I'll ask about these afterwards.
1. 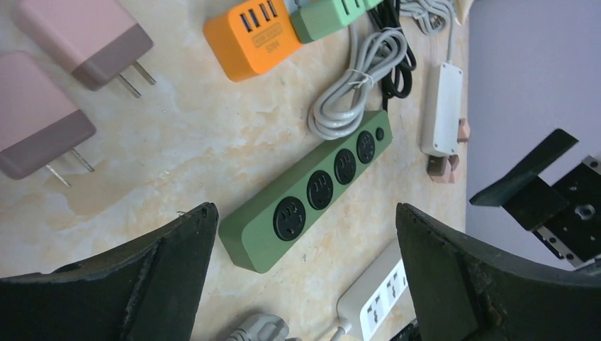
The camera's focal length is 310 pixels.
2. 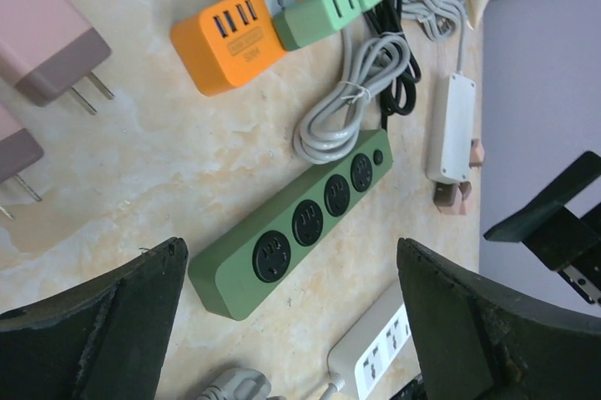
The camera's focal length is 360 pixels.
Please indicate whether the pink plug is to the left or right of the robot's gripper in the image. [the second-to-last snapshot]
Left.
